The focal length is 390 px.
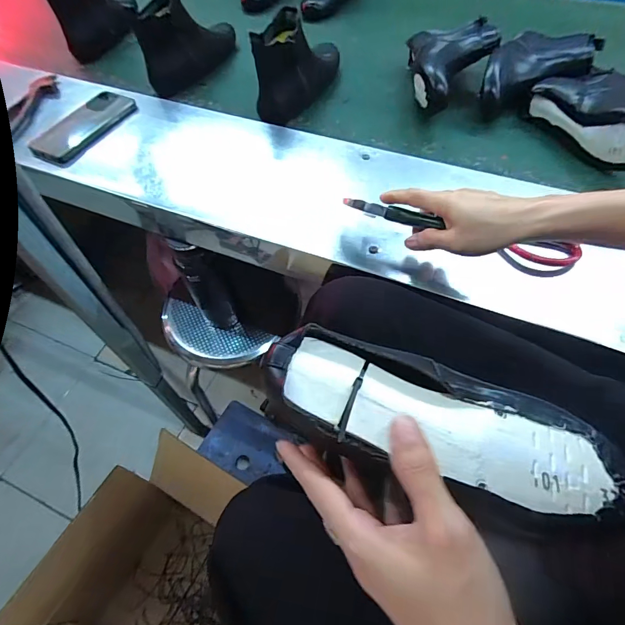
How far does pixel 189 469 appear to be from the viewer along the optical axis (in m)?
0.751

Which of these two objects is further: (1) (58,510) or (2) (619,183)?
(1) (58,510)

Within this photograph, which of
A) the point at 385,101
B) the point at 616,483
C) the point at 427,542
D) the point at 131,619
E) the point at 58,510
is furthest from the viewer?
the point at 58,510

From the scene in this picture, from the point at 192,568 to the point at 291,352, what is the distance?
937 mm

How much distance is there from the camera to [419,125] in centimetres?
66.8

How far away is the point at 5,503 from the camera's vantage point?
1046 mm

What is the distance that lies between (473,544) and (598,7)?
1.229 metres

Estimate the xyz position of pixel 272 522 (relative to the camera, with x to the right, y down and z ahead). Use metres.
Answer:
(-0.042, 0.217, 0.398)

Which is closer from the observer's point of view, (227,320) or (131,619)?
(227,320)

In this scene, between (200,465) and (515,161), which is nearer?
(515,161)

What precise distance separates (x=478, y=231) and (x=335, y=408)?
0.213 metres

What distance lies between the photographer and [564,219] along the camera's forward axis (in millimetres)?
316

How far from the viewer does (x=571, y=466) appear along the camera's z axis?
23.0 centimetres

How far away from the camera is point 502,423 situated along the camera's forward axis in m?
0.237

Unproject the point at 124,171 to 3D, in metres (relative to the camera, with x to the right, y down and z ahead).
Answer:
(-0.277, -0.208, 0.568)

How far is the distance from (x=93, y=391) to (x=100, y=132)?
79.5 centimetres

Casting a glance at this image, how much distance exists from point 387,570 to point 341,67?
2.658 ft

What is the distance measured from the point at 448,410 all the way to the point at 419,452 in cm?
5.5

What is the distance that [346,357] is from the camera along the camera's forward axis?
268 mm

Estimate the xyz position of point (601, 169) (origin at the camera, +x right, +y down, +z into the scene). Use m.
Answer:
(0.428, -0.212, 0.571)

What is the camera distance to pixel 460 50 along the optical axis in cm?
63.5

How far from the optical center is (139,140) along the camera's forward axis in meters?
0.608

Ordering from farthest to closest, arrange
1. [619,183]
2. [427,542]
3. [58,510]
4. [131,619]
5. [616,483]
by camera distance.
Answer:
[58,510]
[131,619]
[619,183]
[616,483]
[427,542]
